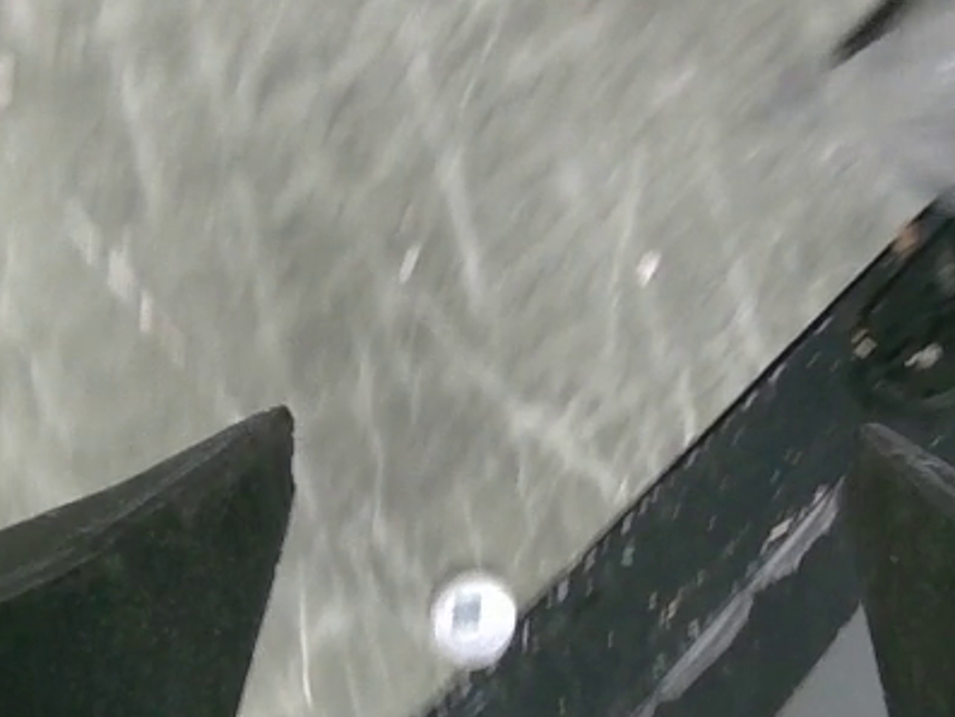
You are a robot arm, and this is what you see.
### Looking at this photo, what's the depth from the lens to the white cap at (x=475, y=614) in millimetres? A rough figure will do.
353

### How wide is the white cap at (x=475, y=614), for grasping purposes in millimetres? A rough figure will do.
32

